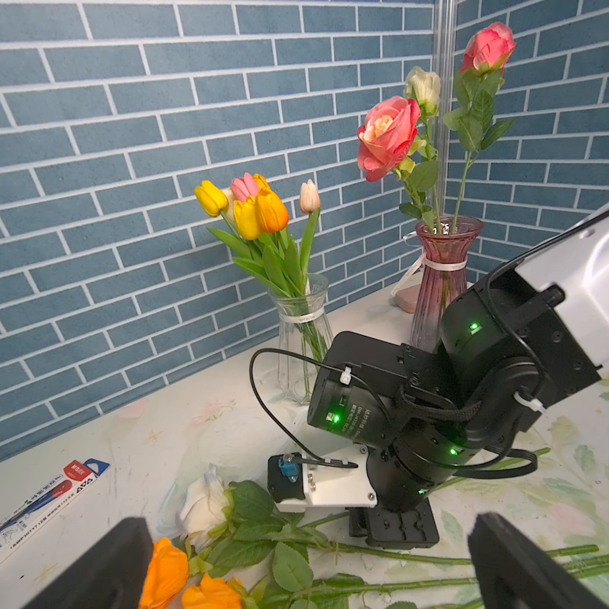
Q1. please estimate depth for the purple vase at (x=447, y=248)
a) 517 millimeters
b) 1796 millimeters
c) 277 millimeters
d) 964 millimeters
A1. a)

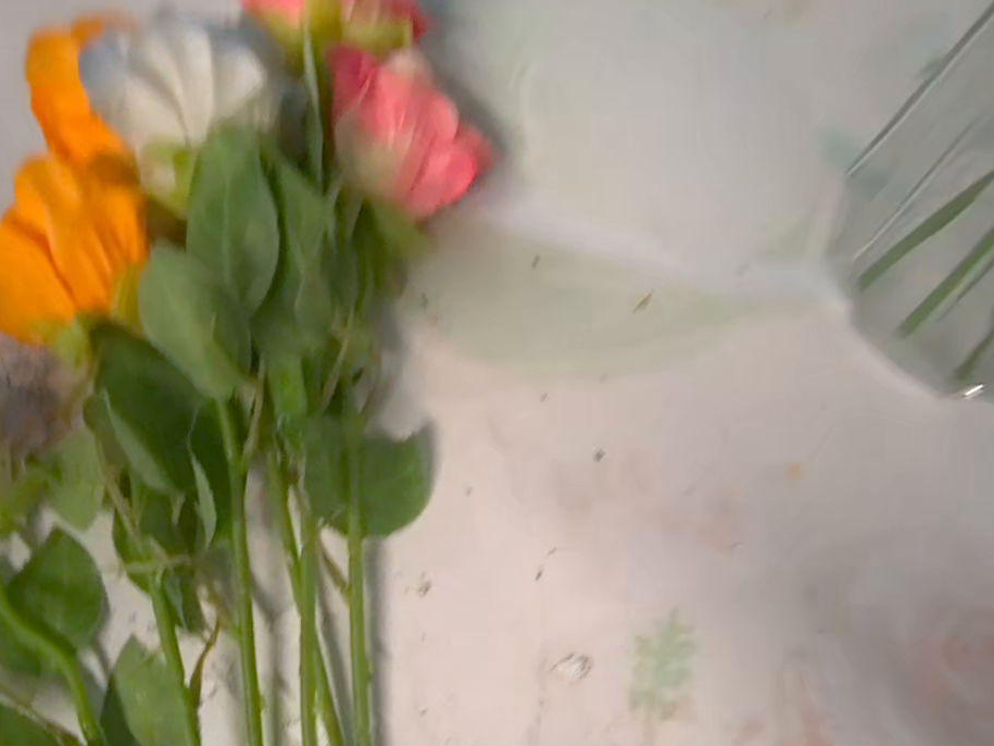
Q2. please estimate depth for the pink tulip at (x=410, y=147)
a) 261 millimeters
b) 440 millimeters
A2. a)

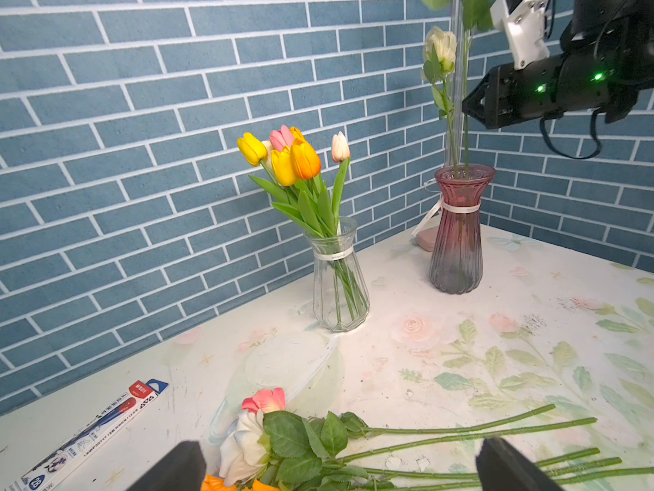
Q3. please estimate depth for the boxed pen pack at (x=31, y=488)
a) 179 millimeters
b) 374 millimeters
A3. b)

